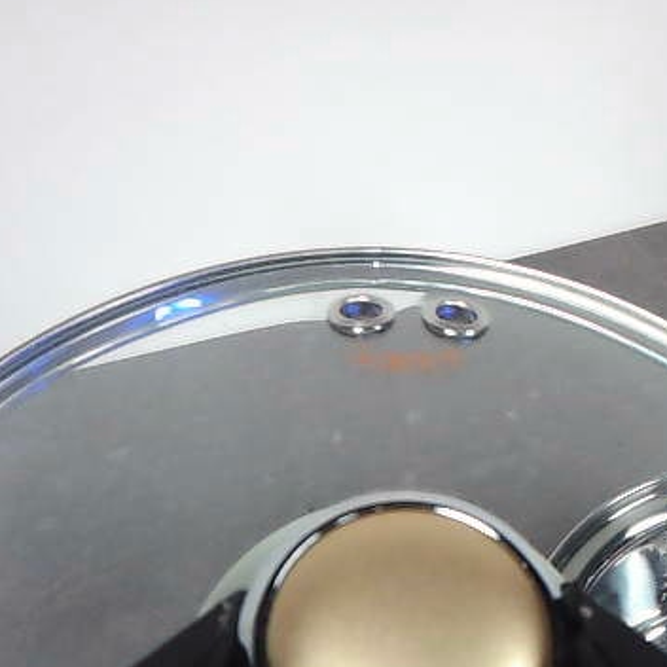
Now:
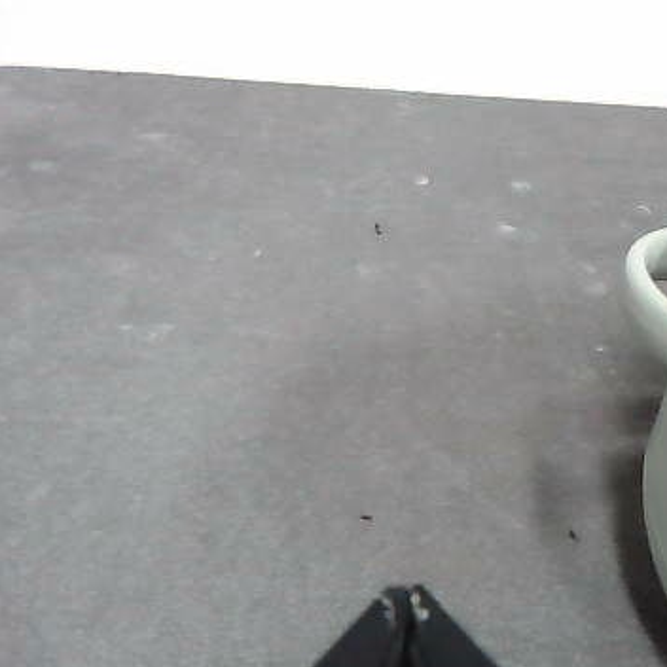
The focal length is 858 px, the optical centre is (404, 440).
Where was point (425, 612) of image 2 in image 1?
on the gripper
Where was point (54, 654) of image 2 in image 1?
out of view
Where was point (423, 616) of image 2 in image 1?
on the gripper
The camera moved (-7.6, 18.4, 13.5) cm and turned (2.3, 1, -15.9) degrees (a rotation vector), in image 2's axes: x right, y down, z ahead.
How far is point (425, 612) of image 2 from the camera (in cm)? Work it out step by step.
Match in image 1: it moves with the camera, so can't triangulate
Depth by eye ≈ 11.9 cm
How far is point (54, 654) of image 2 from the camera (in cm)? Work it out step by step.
Match in image 1: out of view, so can't triangulate
Depth by eye ≈ 25.1 cm
